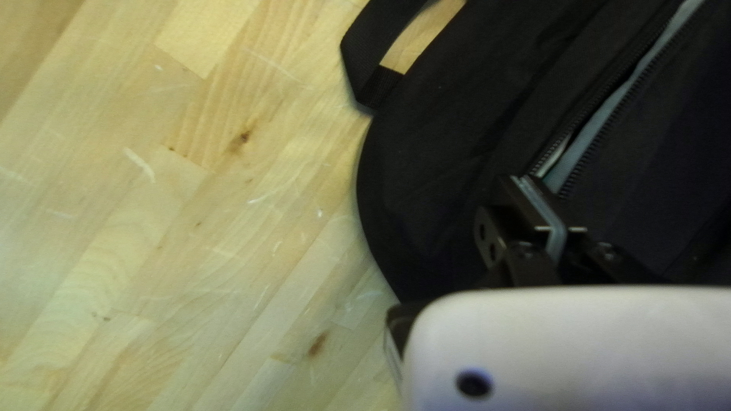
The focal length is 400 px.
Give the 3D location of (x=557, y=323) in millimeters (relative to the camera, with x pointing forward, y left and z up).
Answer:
(80, -40, -25)

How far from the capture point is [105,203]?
0.205 meters

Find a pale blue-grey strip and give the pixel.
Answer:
(590, 136)

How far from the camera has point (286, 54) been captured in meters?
0.221

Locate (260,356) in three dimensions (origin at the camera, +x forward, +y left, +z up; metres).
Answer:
(0.290, 0.070, -0.114)

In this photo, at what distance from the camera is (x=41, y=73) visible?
17.4 centimetres

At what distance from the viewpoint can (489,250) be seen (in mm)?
148

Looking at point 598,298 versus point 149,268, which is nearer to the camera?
point 598,298

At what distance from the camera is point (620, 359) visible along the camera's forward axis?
0.070 metres

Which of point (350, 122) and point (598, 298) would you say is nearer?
point (598, 298)

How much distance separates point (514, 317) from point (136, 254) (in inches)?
8.20

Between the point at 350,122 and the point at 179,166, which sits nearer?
the point at 179,166

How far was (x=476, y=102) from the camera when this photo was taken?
0.816 ft

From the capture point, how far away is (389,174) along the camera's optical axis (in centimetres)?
25.8

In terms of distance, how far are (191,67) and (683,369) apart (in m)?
0.214

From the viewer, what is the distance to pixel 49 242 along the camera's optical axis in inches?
7.85

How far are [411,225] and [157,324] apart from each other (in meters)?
0.167

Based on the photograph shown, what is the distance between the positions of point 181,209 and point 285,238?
0.068 m
